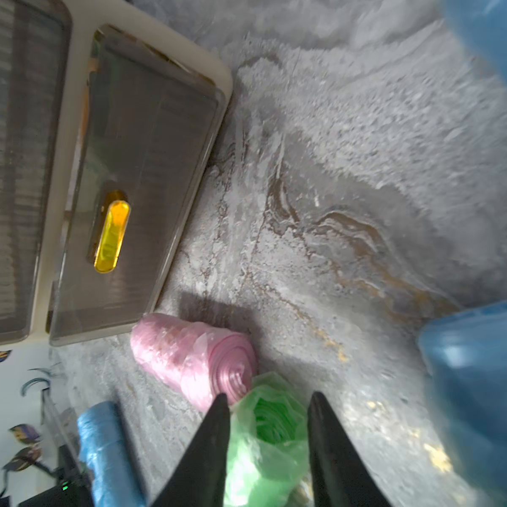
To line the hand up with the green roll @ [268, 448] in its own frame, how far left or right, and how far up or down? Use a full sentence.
The alignment correction needed for the green roll @ [268, 448] in the gripper frame is 0.2 cm left and 3.5 cm down.
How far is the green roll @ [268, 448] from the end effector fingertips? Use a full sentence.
The Euclidean distance from the gripper fingertips to the green roll @ [268, 448] is 3.6 cm.
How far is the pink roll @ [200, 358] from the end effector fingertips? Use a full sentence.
The Euclidean distance from the gripper fingertips to the pink roll @ [200, 358] is 6.1 cm.
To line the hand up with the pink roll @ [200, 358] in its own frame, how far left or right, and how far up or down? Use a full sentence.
Aligning the claw with the pink roll @ [200, 358] in gripper coordinates takes 3.7 cm left and 2.3 cm down.
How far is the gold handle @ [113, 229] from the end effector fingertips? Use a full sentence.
The Euclidean distance from the gripper fingertips to the gold handle @ [113, 229] is 13.0 cm.
